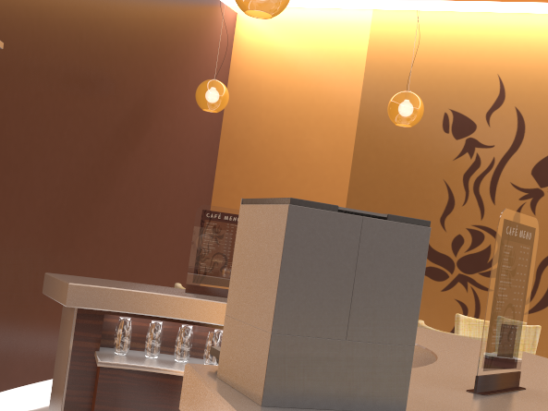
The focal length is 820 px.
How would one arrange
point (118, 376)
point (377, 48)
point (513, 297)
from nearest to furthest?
point (513, 297)
point (118, 376)
point (377, 48)

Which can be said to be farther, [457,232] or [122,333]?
[457,232]

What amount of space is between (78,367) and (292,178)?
5.18 m

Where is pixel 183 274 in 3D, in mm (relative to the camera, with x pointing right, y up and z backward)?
(-925, -713, -8451)

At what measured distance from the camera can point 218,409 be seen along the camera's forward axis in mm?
1338

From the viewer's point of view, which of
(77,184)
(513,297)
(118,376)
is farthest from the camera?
(77,184)

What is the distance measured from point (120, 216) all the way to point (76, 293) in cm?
388

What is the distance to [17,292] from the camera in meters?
5.87

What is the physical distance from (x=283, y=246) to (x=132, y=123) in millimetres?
6168

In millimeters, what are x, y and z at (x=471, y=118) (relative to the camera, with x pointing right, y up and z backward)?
(1891, 830, -7793)

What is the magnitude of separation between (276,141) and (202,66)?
1062 millimetres

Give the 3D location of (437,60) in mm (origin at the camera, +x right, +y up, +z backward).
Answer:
(1593, 1409, -7988)

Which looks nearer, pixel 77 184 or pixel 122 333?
pixel 122 333

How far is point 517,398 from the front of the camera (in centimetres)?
175

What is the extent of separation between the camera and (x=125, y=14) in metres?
7.01

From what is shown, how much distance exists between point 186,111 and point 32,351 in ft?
9.78

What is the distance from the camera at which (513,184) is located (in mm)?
7564

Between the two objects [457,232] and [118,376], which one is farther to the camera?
[457,232]

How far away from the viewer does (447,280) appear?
772 cm

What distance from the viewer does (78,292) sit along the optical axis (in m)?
3.44

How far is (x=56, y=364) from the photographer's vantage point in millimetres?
3787

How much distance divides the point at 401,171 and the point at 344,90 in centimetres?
104

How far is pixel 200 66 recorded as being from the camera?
8.36 meters
